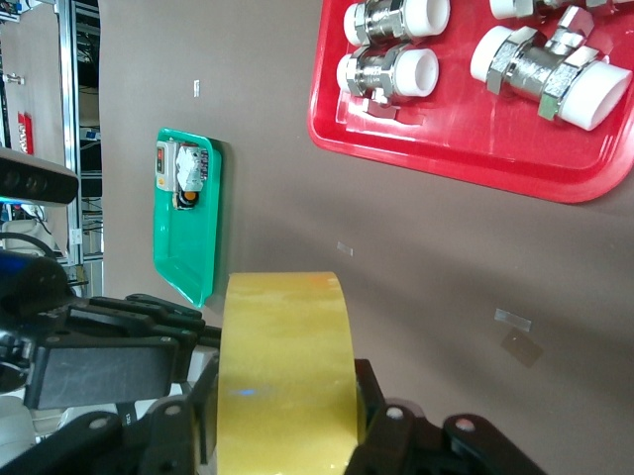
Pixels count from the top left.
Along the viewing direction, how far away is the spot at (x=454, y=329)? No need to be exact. 386 mm
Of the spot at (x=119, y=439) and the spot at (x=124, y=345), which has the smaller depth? the spot at (x=119, y=439)
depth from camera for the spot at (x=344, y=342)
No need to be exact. 138 mm
